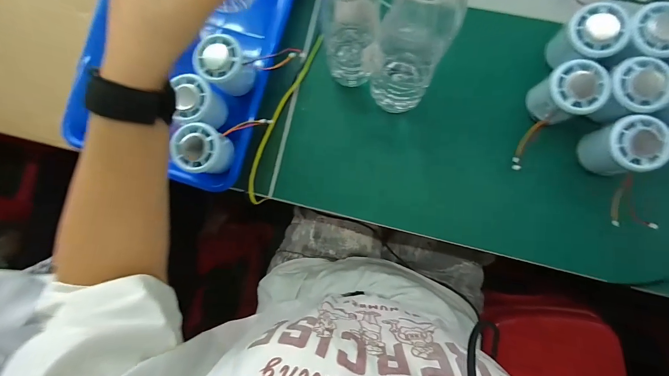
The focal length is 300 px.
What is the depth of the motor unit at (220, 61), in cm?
37.5
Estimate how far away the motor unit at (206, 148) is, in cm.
36.4
